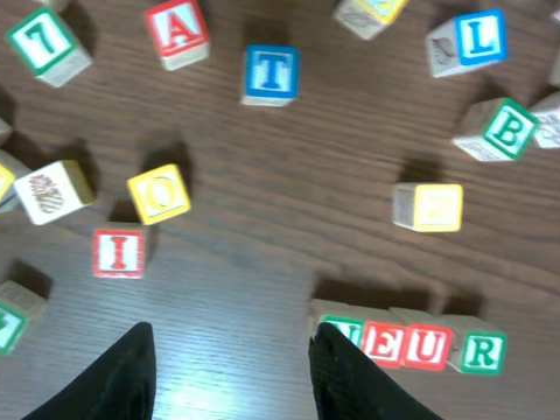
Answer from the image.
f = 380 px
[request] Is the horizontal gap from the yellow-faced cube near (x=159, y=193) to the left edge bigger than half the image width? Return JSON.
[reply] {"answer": "no"}
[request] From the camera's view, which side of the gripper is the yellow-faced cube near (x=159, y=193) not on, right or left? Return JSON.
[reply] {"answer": "right"}
